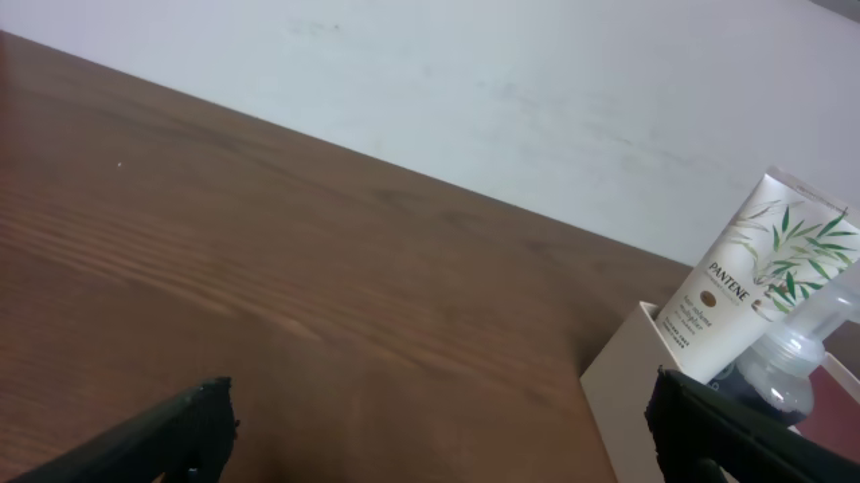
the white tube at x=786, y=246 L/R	right
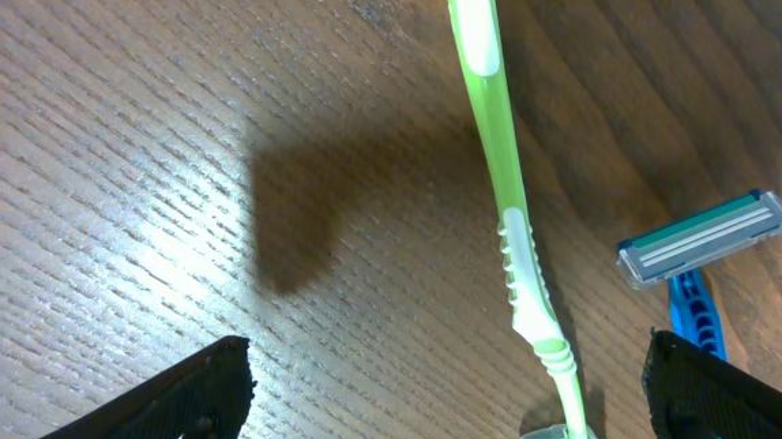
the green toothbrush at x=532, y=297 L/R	right
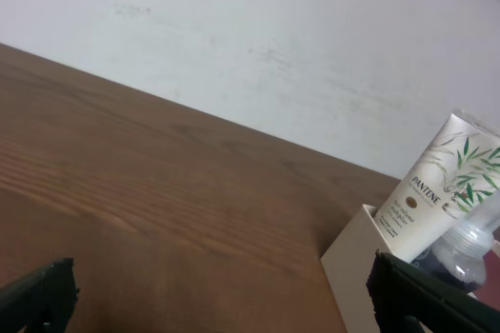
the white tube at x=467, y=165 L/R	right
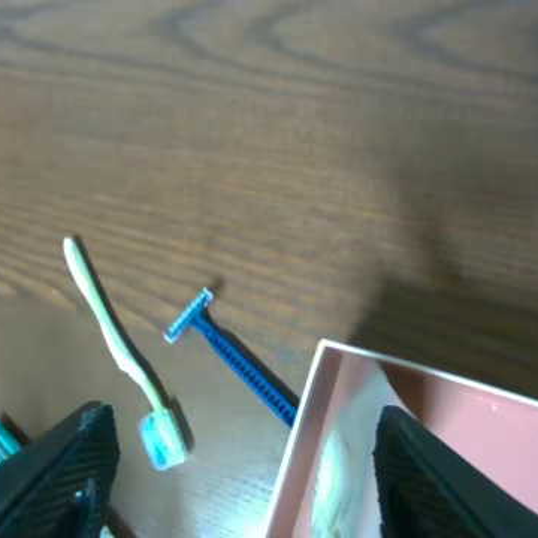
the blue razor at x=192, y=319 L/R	left
